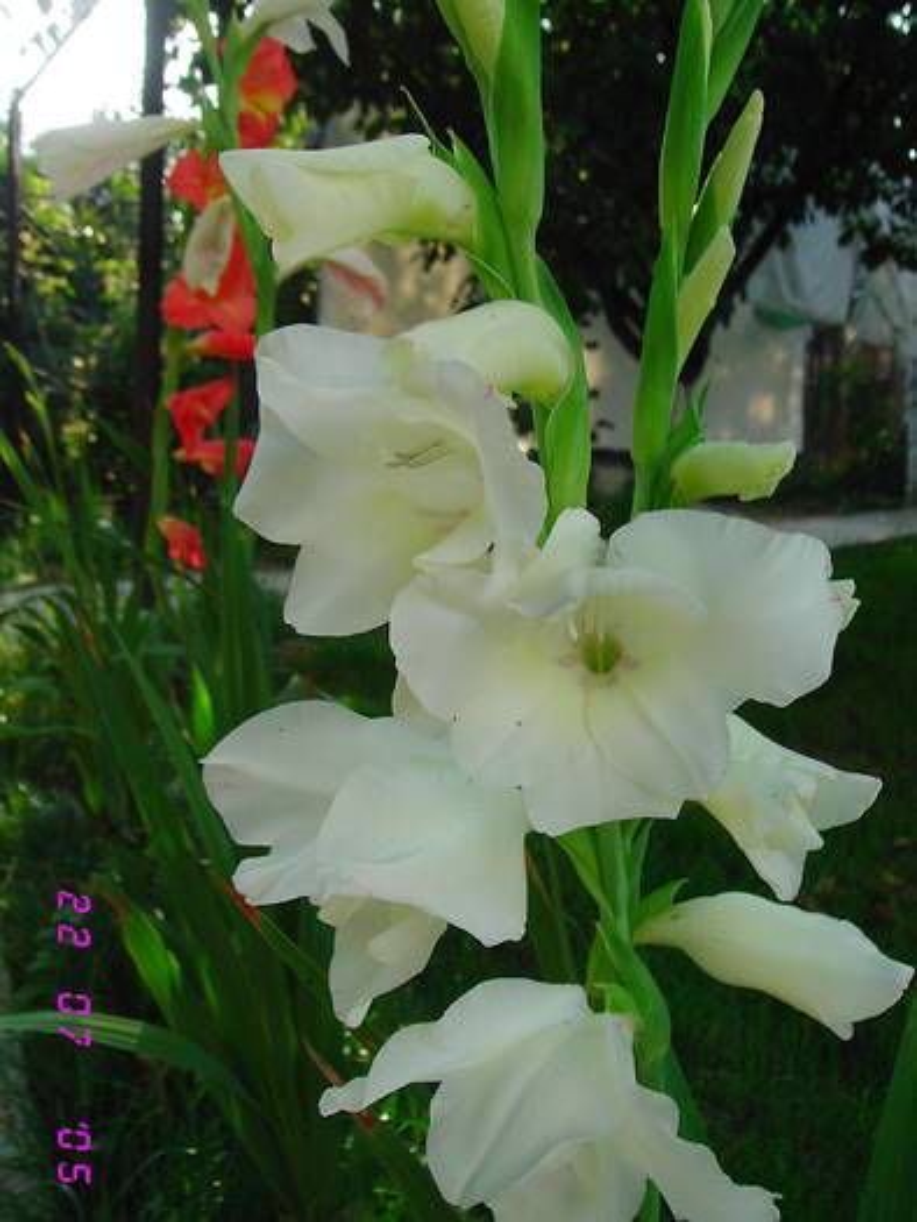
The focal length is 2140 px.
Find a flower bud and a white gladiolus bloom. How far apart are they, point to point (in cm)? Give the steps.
Flower bud: pixel (785, 955), depth ≈ 52.4 cm
White gladiolus bloom: pixel (615, 659), depth ≈ 49.5 cm
Offset across the image ≈ 8.5 cm
Depth offset = 52.4 - 49.5 = 2.9 cm
Straight-line distance = sqrt(offset across the image^2 + depth offset^2) = sqrt(8.5^2 + 2.9^2) = 9.0 cm
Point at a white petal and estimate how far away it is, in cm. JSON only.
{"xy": [461, 1039], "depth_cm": 48.7}
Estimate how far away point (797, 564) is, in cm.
46.8
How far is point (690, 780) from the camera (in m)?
0.47
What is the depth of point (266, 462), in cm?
49.9
